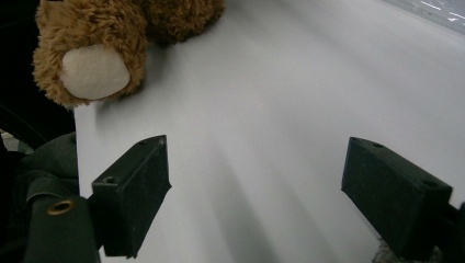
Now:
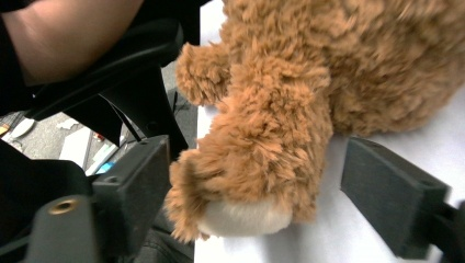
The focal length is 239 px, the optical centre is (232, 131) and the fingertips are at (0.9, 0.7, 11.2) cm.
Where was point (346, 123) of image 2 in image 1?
[161, 27]
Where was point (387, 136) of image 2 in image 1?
[194, 37]
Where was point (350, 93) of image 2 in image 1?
[151, 1]
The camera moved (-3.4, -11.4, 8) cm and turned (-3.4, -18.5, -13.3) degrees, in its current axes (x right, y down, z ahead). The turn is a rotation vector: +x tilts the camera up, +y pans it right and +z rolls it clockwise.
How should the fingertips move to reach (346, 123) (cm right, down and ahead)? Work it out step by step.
Match in image 1: (161, 27)
Lens distortion: small
Corrected for the turn = (161, 27) rotated by (3.4, 18.5, 13.3) degrees = (266, 8)
Shift in y = 8 − 123 = -115 px
Pixels from centre = 8 − 131 = -123 px
Depth = (focal length × move down − pixels from centre × move ahead) ÷ shift = (239 × (-11.4) − (-123) × 8) ÷ (-115) = (-2724.6 − (-984)) ÷ (-115) = -1740.6 ÷ (-115) = 15.1 cm
Right of the camera = (x − centre x) × depth ÷ focal length = (346 − 232) × 15.1 ÷ 239 = 7.2 cm
Down from the camera = (y − centre y) × depth ÷ focal length = (123 − 131) × 15.1 ÷ 239 = -0.5 cm
Offset = (right, down, depth) − fingertips = (7.2, -0.5, 15.1) − (0.9, 0.7, 11.2) = (6.3, -1.2, 3.9) cm
Between the fingers? no
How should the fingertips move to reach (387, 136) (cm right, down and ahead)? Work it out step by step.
Match in image 1: (194, 37)
Lens distortion: small
Corrected for the turn = (194, 37) rotated by (3.4, 18.5, 13.3) degrees = (297, 21)
Shift in y = 21 − 136 = -115 px
Pixels from centre = 21 − 131 = -110 px
Depth = (focal length × move down − pixels from centre × move ahead) ÷ shift = (239 × (-11.4) − (-110) × 8) ÷ (-115) = (-2724.6 − (-880)) ÷ (-115) = -1844.6 ÷ (-115) = 16.0 cm
Right of the camera = (x − centre x) × depth ÷ focal length = (387 − 232) × 16.0 ÷ 239 = 10.4 cm
Down from the camera = (y − centre y) × depth ÷ focal length = (136 − 131) × 16.0 ÷ 239 = 0.3 cm
Offset = (right, down, depth) − fingertips = (10.4, 0.3, 16.0) − (0.9, 0.7, 11.2) = (9.5, -0.4, 4.8) cm
Between the fingers? no
